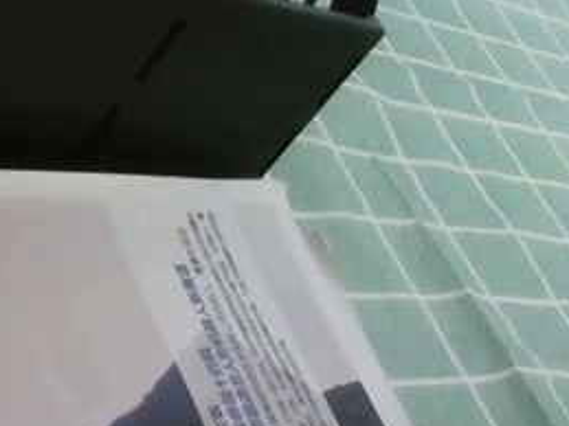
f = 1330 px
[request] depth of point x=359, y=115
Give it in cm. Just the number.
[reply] 62.2
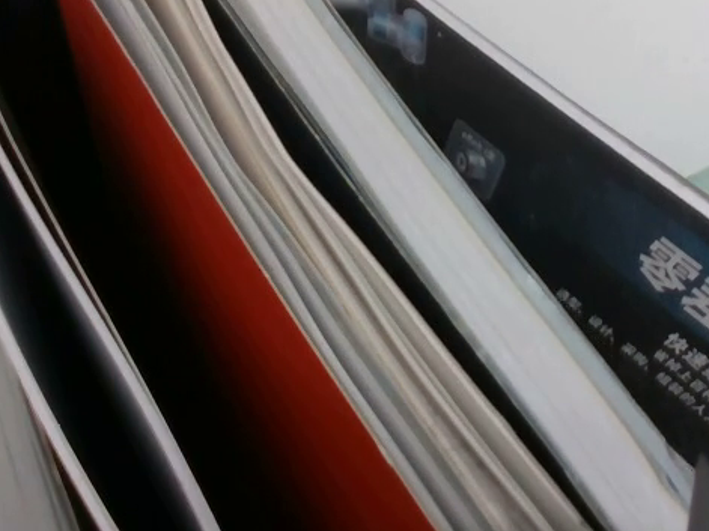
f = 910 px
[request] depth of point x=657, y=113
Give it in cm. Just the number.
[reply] 51.3
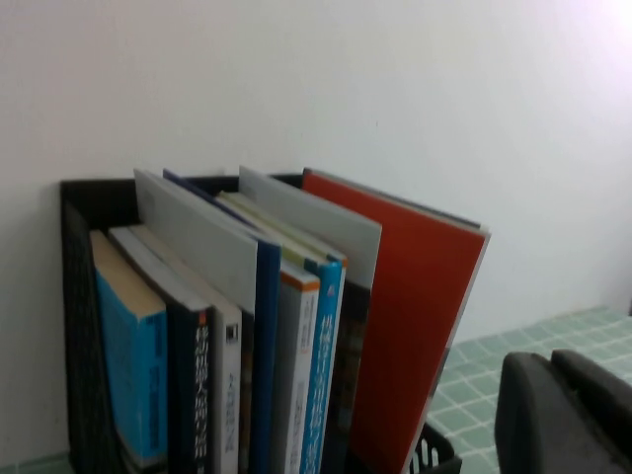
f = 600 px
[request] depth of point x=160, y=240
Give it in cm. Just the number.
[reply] 50.7
